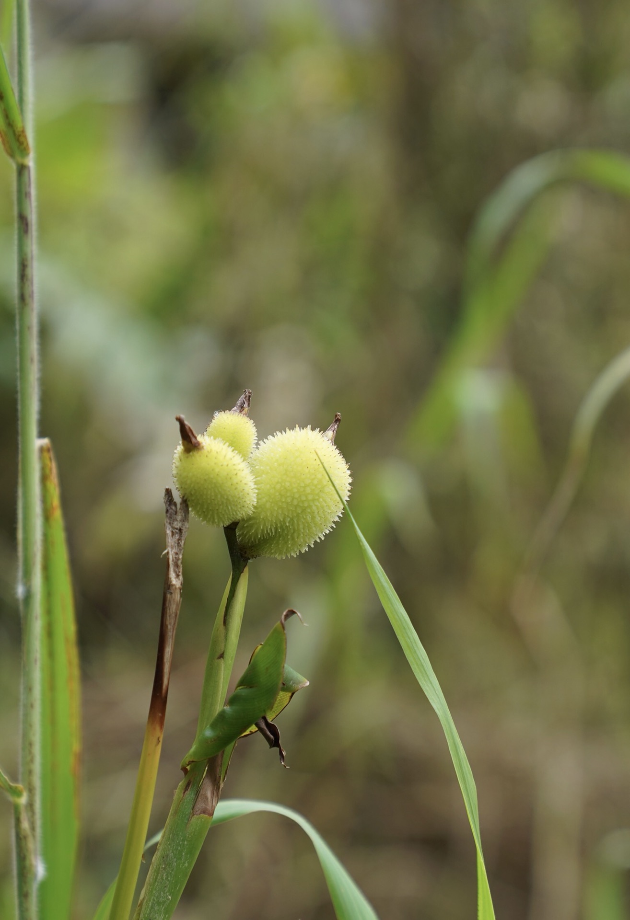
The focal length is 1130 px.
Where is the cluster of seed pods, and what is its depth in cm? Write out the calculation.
Position in the image: (262, 480)
Opposite edges: (175, 451), (343, 508)
Span in the image = √((343 − 175)² + (508 − 451)²) = 177 px
Actual span ≈ 3.5 cm
Depth = focal length × actual span / span in the image = 1130 × 3.5 / 177 = 22.3 cm
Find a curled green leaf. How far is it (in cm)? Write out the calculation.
Position in the image: (246, 696)
Opposite edges: (185, 770), (296, 612)
Span in the image = √((296 − 185)² + (770 − 612)²) = 193 px
Actual span ≈ 3.5 cm
Depth = focal length × actual span / span in the image = 1130 × 3.5 / 193 = 20.5 cm
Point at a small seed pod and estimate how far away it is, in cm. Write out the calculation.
Position in the image: (294, 491)
Opposite edges: (266, 554), (336, 416)
Span in the image = √((336 − 266)² + (554 − 416)²) = 155 px
Actual span ≈ 3.1 cm
Depth = focal length × actual span / span in the image = 1130 × 3.1 / 155 = 22.6 cm
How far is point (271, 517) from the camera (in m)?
0.22
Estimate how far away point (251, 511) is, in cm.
22.2
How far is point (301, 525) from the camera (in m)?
0.23
